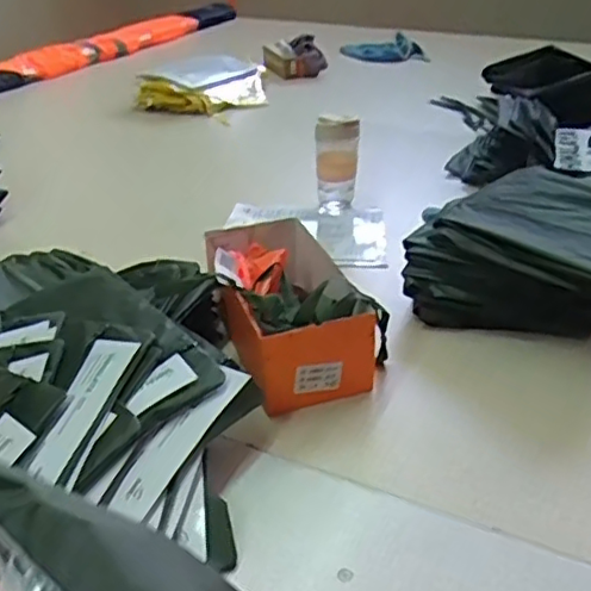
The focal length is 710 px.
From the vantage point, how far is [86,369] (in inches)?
31.30

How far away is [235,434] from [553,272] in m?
0.475

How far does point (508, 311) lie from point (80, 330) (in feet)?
1.930

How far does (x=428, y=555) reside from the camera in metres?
0.686

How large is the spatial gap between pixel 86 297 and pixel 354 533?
0.457 meters

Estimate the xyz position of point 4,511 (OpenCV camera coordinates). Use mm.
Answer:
(-121, 90, 292)

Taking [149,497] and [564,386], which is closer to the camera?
[149,497]

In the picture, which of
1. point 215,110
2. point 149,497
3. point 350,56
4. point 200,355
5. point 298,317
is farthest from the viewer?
point 350,56

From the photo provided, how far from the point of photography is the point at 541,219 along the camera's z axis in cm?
105.8

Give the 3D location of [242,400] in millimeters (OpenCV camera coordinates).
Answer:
(-61, 120, 808)

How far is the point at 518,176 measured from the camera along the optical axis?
44.53 inches

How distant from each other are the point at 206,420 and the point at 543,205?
0.624m

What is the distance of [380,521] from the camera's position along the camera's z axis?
72.6 cm

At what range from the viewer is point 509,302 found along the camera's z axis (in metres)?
1.005

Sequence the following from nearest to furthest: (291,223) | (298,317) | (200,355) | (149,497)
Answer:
(149,497) → (200,355) → (298,317) → (291,223)

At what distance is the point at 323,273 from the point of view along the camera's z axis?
3.275ft

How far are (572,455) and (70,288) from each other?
2.187ft

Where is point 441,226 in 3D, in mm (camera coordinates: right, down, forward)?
(219, -103, 1069)

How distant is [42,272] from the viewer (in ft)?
3.581

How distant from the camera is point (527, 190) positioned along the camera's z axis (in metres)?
1.102

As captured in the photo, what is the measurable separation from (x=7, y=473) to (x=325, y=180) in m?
1.137

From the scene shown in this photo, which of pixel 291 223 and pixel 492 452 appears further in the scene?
pixel 291 223

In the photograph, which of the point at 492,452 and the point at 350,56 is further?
the point at 350,56
